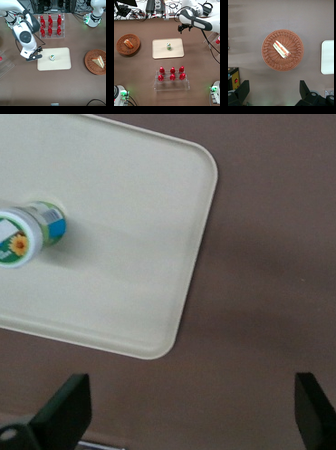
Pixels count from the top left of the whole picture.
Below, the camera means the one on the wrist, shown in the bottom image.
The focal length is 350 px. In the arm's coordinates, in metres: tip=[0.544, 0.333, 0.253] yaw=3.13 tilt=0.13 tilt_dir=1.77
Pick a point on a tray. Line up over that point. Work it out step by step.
Tray: pixel (131, 220)
Going straight down, the gripper lands at: (202, 243)
Gap right in the picture ~ -0.081 m
Gap up in the picture ~ 0.030 m
Picture right, in the arm's axes = (cos(yaw), sin(yaw)) = (cos(3.13), sin(3.13)) = (-1.000, 0.012)
Picture up, in the arm's axes = (-sin(yaw), cos(yaw)) = (-0.012, -1.000)
Move = gap right * picture right + gap up * picture up = -0.081 * (-1.000, 0.012) + 0.030 * (-0.012, -1.000) = (0.081, -0.031) m
Goal = tip + move = (0.544, 0.333) + (0.081, -0.031) = (0.625, 0.302) m
Length of the move = sqrt(0.081**2 + (-0.031)**2) = 0.087 m
Lined up before the move (within 0.02 m)? 0.087 >= 0.02, so no
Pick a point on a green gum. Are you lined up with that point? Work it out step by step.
Green gum: pixel (13, 234)
Going straight down, the gripper lands at: (202, 243)
Gap right in the picture ~ -0.170 m
Gap up in the picture ~ 0.032 m
Picture right, in the arm's axes = (cos(yaw), sin(yaw)) = (cos(3.13), sin(3.13)) = (-1.000, 0.012)
Picture up, in the arm's axes = (-sin(yaw), cos(yaw)) = (-0.012, -1.000)
Move = gap right * picture right + gap up * picture up = -0.170 * (-1.000, 0.012) + 0.032 * (-0.012, -1.000) = (0.170, -0.034) m
Goal = tip + move = (0.544, 0.333) + (0.170, -0.034) = (0.714, 0.299) m
Length of the move = sqrt(0.170**2 + (-0.034)**2) = 0.173 m
Lined up (within 0.02 m)? 0.173 >= 0.02, so no
